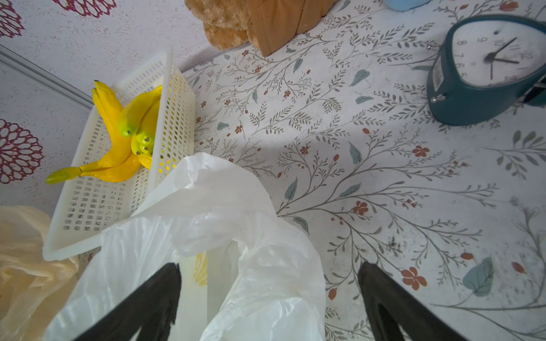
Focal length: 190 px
- relative to the camera, is the teal alarm clock farther or closer than the yellow banana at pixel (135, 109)?
= closer
- In terms of the image's left and right, which way does the teal alarm clock go to reach the yellow banana?
= left
- If the goal is to widen the gap to the teal alarm clock, should the gripper travel up or down in the image?
= down
